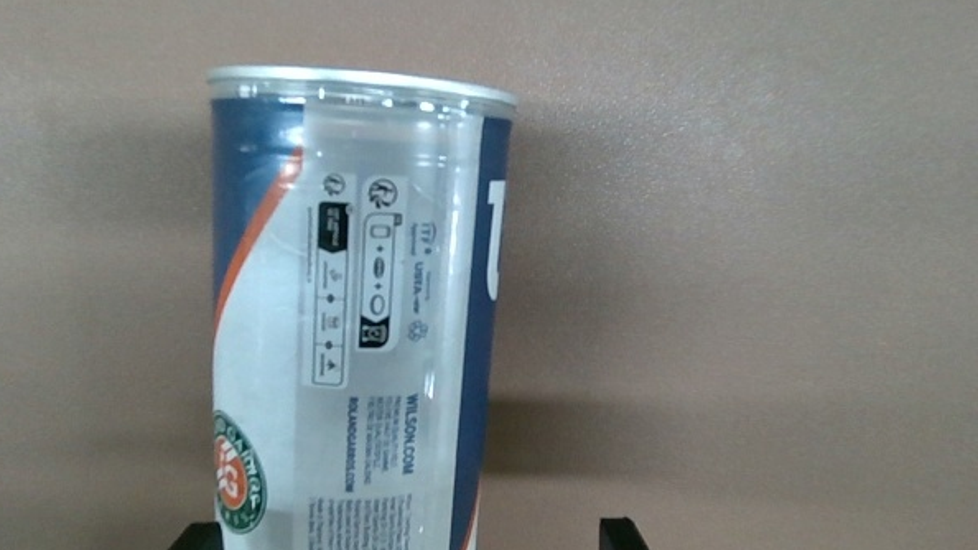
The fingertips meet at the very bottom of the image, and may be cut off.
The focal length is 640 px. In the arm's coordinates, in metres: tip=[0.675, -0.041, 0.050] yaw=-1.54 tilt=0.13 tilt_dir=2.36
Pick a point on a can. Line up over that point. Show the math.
Can: at (361, 348)
Where the gripper would land: (413, 530)
Error right in the picture ≈ -0.006 m
Error up in the picture ≈ 0.054 m
Picture right, in the arm's axes = (cos(yaw), sin(yaw)) = (cos(-1.54), sin(-1.54)) = (0.031, -1.000)
Picture up, in the arm's axes = (-sin(yaw), cos(yaw)) = (1.000, 0.031)
Move = error right · picture right + error up · picture up = -0.006 · (0.031, -1.000) + 0.054 · (1.000, 0.031) = (0.054, 0.008) m
Target = tip + move = (0.675, -0.041) + (0.054, 0.008) = (0.729, -0.033) m
Distance to move = √(0.054² + 0.008²) = 0.055 m
Lined up already (within 0.02 m)? 0.055 ≥ 0.02, so no
